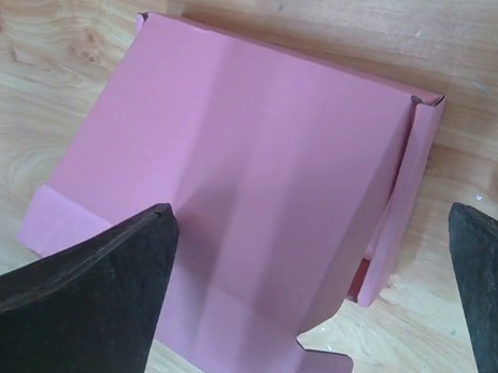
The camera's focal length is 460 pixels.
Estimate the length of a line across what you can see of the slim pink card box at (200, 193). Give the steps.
True size ~ 13.4 cm
Opposite edges: (72, 141), (390, 270)
Apparent size = sqrt((390 - 72)**2 + (270 - 141)**2) = 343 px
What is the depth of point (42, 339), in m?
0.08
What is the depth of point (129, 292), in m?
0.11
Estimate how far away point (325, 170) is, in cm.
14.5
